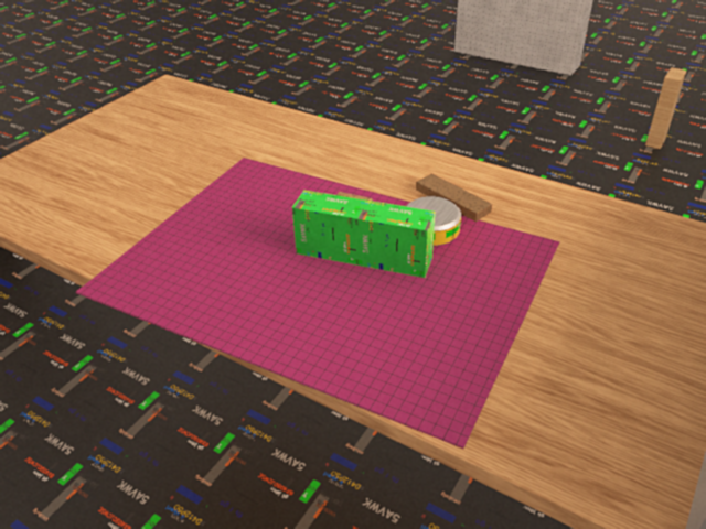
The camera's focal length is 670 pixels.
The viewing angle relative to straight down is 51°.
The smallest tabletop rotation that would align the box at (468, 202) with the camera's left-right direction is 48°.
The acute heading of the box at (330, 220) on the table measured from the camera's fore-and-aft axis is 71°.
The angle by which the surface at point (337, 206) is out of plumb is 90°.
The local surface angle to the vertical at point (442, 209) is 90°.
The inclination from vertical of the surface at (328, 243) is 0°.
